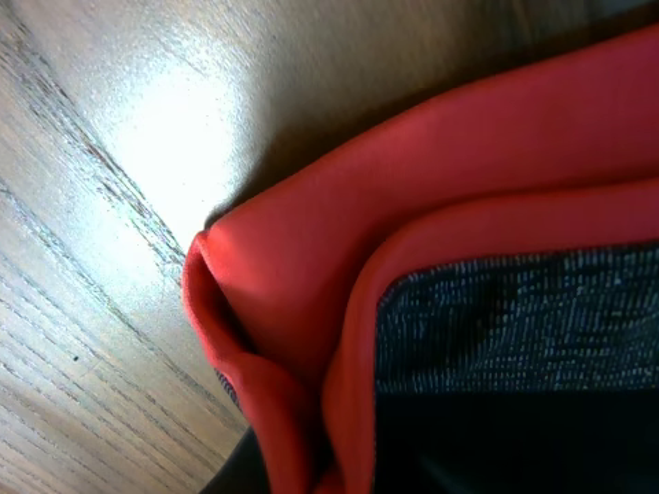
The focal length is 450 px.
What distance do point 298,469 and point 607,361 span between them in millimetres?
62

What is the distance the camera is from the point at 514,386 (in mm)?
91

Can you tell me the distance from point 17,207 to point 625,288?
10.5 cm

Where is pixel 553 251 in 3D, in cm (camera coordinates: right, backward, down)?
(3.6, -7.2, 0.1)

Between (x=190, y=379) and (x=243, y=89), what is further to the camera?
(x=190, y=379)

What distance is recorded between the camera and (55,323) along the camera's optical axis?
0.298ft

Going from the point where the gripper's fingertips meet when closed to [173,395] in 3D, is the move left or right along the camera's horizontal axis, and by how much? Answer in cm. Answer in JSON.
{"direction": "left", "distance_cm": 3.4}

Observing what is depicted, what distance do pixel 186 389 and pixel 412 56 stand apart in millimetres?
82

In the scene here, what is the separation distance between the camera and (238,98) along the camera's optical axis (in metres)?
0.066

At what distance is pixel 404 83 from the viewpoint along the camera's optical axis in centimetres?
6.4

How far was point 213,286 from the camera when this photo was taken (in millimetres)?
82

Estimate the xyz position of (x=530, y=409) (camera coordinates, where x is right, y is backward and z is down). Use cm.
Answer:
(4.2, -9.4, 3.4)

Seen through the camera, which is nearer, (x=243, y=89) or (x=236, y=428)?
(x=243, y=89)

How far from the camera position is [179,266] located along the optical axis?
0.083 meters

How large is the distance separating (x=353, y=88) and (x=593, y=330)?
60 millimetres

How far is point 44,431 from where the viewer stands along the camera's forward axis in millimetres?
110

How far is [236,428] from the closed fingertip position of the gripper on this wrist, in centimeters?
2.5

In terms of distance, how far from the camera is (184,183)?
0.074 m

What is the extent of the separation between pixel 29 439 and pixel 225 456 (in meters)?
0.051

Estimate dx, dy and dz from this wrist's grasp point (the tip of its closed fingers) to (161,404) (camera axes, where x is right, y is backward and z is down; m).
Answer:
(-0.037, -0.008, 0.003)

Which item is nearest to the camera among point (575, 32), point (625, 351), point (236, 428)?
point (575, 32)

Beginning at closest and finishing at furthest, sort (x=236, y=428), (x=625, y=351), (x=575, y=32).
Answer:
(x=575, y=32)
(x=625, y=351)
(x=236, y=428)

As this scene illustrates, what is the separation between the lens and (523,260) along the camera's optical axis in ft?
0.240

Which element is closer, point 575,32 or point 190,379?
point 575,32

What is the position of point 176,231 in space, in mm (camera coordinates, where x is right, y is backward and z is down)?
(-27, -79, -3)

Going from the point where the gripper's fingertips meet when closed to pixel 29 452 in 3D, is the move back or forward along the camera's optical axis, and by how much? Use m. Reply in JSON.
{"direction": "forward", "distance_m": 0.020}
